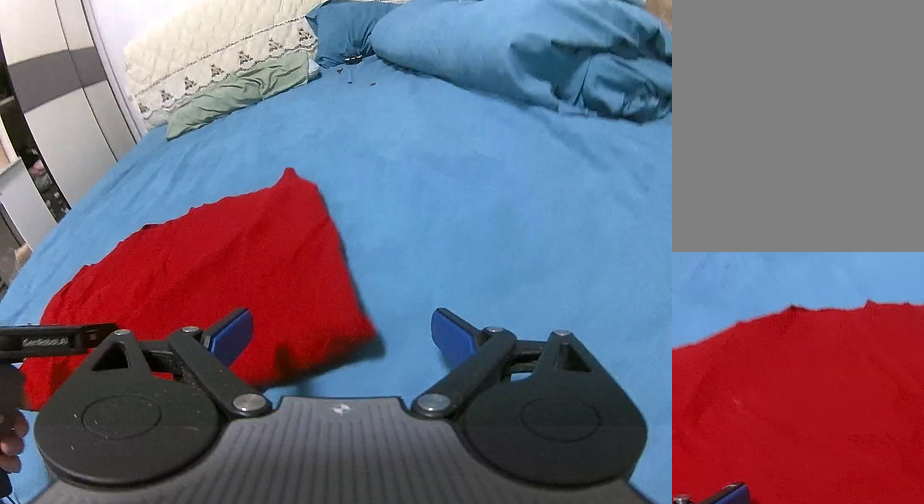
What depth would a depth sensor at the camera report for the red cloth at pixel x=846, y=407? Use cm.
Approximately 21.5 cm
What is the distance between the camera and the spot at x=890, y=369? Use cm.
Approximately 23.8 cm
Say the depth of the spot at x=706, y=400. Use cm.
Approximately 23.9 cm
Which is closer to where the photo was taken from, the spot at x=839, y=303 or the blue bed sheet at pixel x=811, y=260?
The spot at x=839, y=303
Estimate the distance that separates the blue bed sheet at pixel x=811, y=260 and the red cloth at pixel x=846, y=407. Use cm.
Approximately 31.8 cm
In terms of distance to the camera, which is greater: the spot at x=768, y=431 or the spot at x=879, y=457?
The spot at x=768, y=431
